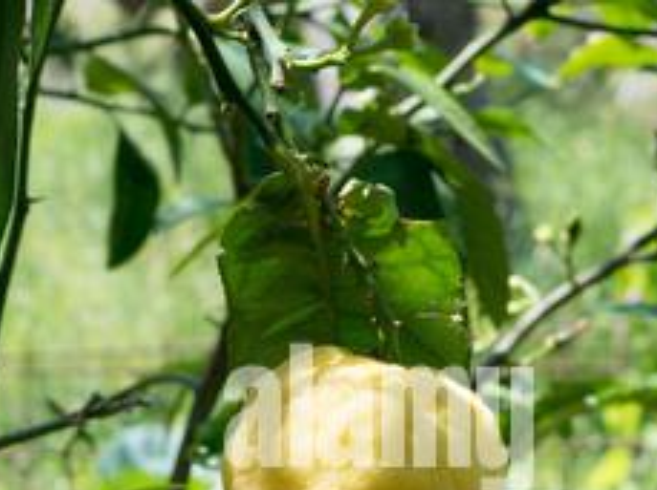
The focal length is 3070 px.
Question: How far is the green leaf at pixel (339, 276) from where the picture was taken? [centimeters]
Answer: 89.2 centimeters

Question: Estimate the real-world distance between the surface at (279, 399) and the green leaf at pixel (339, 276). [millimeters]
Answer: 48 millimeters

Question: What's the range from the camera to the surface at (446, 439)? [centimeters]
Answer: 84.1 centimeters

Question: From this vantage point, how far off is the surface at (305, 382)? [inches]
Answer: 33.7 inches

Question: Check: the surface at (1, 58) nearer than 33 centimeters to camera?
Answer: no

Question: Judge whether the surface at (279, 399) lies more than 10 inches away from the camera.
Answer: yes

